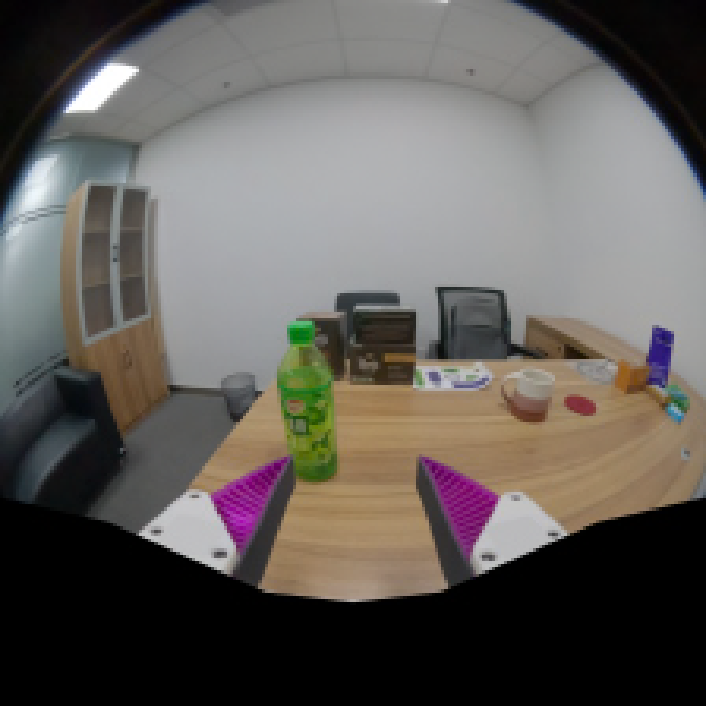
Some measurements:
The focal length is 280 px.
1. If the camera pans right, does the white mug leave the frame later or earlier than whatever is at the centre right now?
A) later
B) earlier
A
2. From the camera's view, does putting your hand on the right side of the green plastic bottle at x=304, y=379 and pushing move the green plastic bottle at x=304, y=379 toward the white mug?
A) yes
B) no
B
